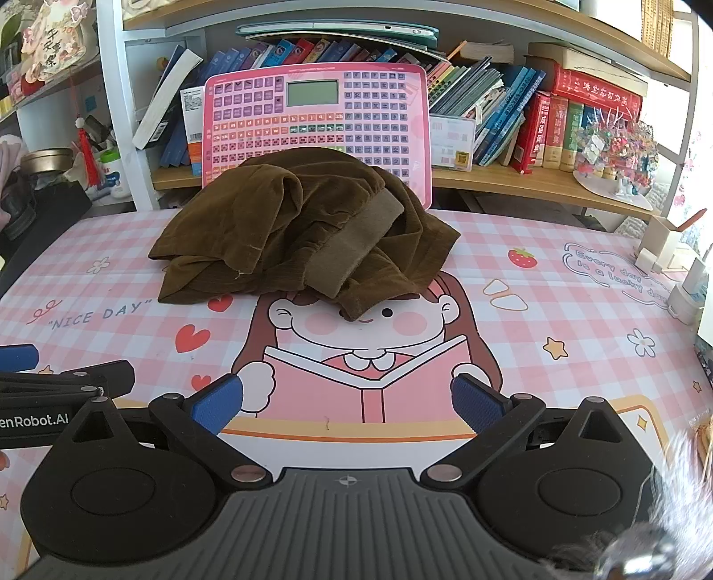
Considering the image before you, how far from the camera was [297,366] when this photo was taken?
241mm

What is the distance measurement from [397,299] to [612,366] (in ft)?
0.70

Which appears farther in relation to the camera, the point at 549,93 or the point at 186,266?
the point at 549,93

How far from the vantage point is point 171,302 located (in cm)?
29.5

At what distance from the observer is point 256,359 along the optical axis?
9.65 inches

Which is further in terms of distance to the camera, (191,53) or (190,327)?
(191,53)

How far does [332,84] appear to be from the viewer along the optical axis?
0.38m

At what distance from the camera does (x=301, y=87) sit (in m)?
0.38

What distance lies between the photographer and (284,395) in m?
0.22

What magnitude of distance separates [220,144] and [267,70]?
12.3 centimetres

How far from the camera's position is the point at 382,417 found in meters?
0.21

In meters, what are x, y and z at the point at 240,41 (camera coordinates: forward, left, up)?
(0.503, 0.215, 0.517)

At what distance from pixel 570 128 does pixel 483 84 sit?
0.21 metres

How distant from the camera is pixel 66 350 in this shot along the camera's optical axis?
0.24 metres

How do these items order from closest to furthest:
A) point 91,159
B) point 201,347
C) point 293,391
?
point 293,391 < point 201,347 < point 91,159

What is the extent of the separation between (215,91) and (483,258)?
41.4cm

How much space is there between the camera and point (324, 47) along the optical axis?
0.38 meters

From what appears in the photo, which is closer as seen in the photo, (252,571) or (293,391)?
(252,571)

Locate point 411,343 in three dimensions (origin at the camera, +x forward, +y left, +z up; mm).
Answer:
(256, -51, -37)

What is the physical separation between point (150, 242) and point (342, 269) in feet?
0.96

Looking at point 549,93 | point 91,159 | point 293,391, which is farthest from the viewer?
point 91,159

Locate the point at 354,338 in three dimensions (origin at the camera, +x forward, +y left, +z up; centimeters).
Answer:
(26.1, -0.6, -3.3)

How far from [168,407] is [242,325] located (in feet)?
0.67
